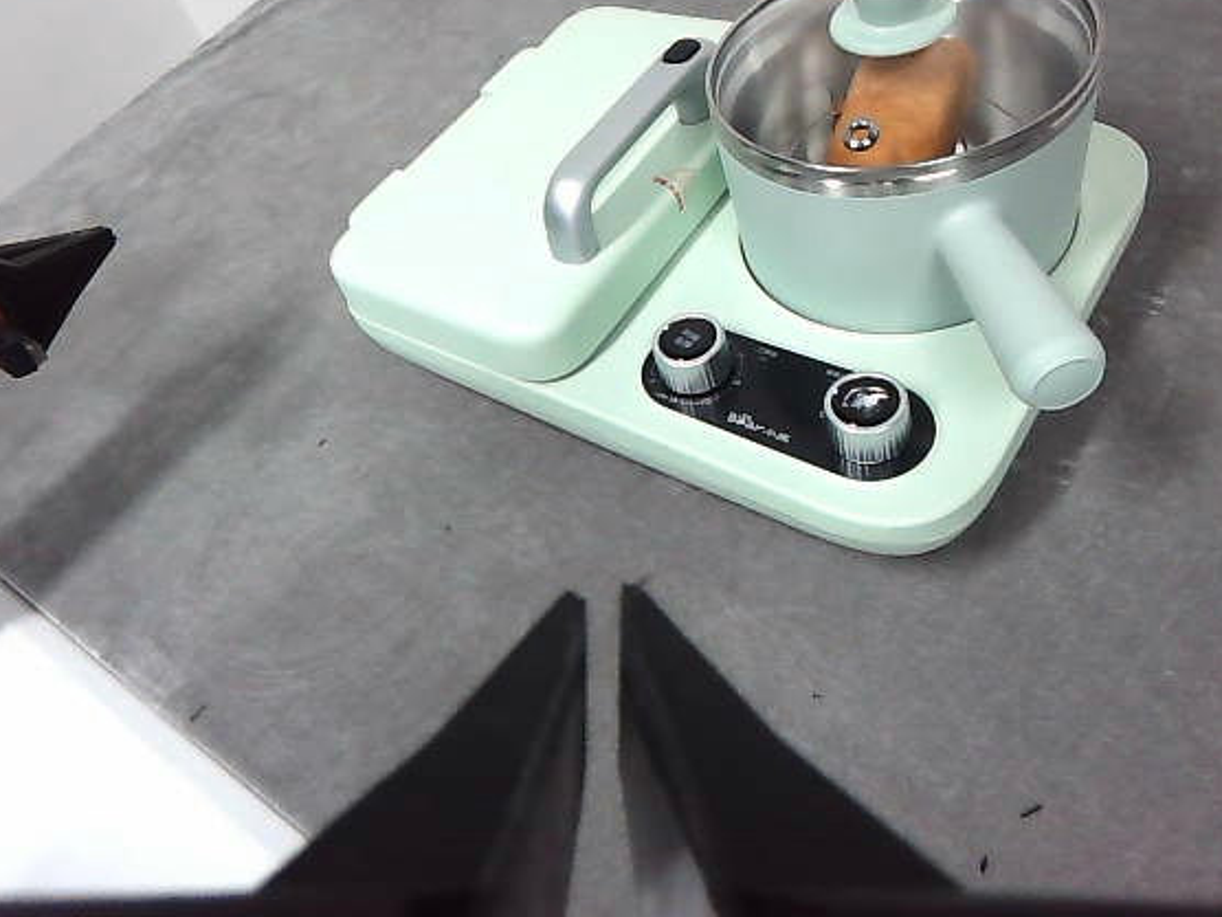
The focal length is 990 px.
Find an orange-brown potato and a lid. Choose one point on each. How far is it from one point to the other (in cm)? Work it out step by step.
Orange-brown potato: pixel (906, 97), depth: about 40.4 cm
Lid: pixel (902, 34), depth: about 38.7 cm
Offset across the image: about 2.1 cm
Depth offset = 40.4 - 38.7 = 1.7 cm
Straight-line distance = sqrt(offset across the image^2 + depth offset^2) = sqrt(2.1^2 + 1.7^2) = 2.7 cm
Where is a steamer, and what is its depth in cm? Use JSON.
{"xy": [913, 214], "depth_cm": 38.1}
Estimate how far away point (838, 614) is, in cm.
41.7
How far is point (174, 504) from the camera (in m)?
0.562
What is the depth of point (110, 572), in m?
0.541
